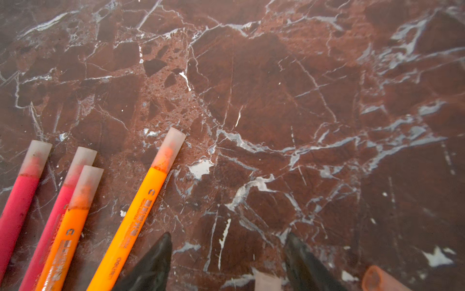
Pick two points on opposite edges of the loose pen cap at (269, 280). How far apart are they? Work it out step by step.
True size ≈ 1.8 cm
Edge pixels: (255, 280), (282, 280)
Size in pixels = 282 − 255 = 27 px
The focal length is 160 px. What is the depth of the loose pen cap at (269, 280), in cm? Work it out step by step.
Depth = focal length × true size / size in pixels = 160 × 1.8 / 27 = 10.7 cm
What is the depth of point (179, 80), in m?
0.175
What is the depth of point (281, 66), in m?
0.153
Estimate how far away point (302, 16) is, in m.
0.165
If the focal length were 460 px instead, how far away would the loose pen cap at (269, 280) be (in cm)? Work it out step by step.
Depth = focal length × true size / size in pixels = 460 × 1.8 / 27 = 30.7 cm
